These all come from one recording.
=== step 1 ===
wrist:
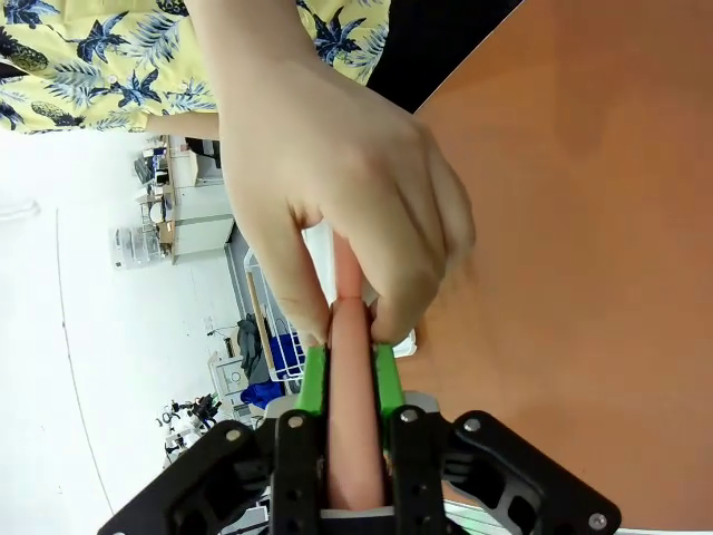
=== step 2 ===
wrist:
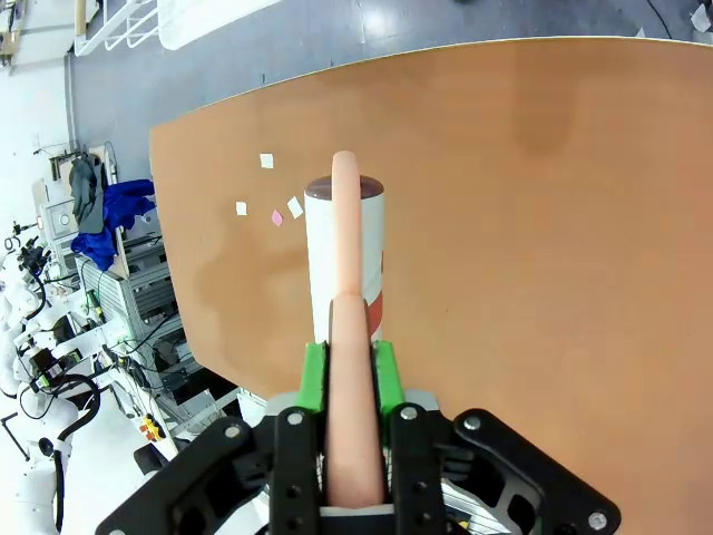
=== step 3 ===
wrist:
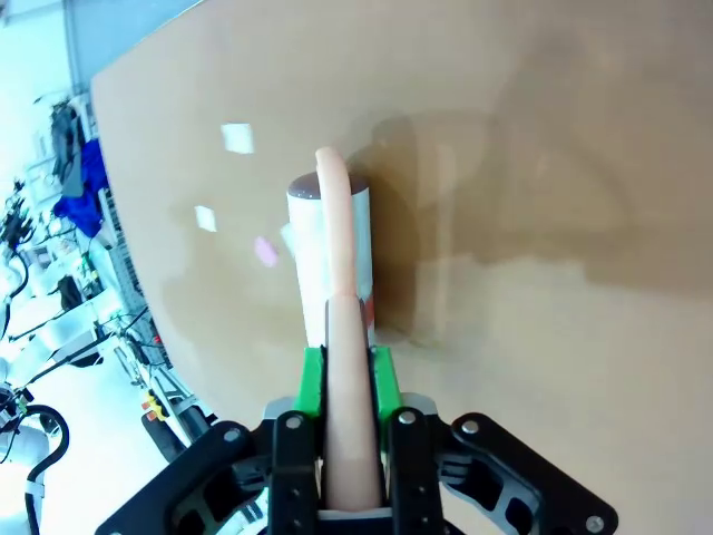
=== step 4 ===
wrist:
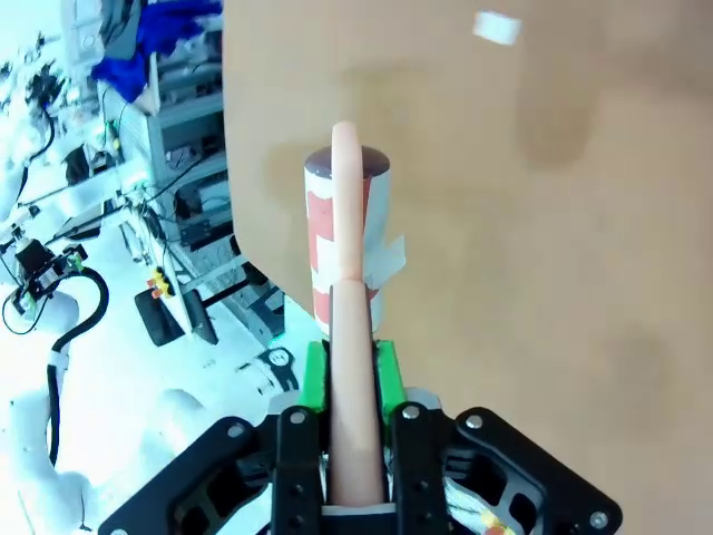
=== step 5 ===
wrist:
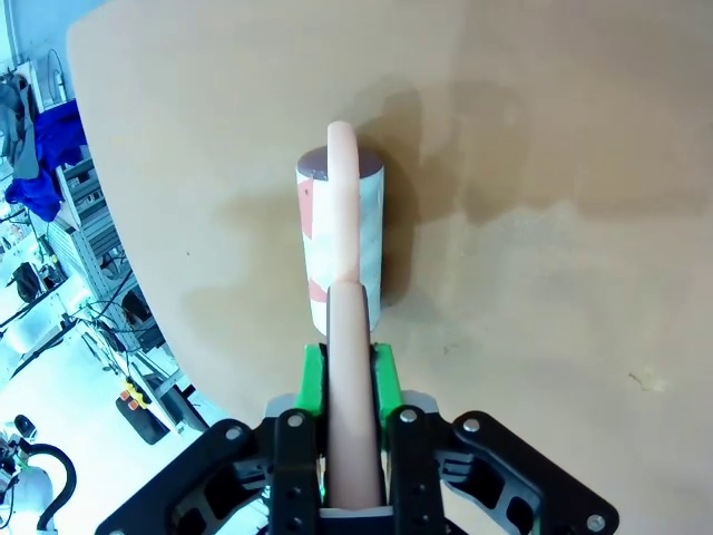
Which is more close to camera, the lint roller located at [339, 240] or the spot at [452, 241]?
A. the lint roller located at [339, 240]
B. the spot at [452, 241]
A.
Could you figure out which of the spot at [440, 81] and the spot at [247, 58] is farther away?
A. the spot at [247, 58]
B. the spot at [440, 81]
A.
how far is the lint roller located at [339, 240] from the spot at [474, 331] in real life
0.1 m
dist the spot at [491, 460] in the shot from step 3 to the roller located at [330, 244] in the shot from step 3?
0.1 m
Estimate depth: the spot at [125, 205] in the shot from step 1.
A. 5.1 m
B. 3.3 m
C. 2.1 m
A.
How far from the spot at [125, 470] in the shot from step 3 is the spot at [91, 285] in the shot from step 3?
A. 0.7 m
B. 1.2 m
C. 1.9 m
C.
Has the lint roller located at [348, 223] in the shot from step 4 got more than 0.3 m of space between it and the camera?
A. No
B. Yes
A.
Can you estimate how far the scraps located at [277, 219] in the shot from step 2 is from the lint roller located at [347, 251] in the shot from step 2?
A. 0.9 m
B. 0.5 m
B.
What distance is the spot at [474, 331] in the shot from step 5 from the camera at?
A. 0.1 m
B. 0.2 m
B.
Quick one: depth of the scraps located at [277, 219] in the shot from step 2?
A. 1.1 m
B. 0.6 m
B.
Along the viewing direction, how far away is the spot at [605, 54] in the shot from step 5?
0.1 m
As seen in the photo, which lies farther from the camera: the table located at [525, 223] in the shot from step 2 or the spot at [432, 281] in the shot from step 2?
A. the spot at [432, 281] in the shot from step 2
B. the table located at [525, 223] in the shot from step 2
A.
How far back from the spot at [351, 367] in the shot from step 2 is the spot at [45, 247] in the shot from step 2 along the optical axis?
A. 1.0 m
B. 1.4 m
B.
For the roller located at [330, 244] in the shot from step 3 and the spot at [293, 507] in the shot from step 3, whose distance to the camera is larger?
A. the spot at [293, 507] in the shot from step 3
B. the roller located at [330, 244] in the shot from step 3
B.
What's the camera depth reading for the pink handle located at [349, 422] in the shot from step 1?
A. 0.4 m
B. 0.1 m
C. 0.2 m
B.
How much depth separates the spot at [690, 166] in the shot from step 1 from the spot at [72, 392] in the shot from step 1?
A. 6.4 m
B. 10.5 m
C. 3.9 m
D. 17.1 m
C.
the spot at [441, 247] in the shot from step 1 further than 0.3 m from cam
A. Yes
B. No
B.
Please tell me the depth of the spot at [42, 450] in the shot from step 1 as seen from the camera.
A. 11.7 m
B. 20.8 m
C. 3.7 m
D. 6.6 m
C.
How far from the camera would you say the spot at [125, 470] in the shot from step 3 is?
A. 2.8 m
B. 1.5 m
A.
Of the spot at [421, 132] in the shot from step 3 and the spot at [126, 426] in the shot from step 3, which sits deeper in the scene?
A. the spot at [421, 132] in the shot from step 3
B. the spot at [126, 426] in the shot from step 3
B.
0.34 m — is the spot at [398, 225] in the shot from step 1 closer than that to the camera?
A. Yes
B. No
A.
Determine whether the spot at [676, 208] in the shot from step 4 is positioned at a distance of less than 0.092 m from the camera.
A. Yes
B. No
B.
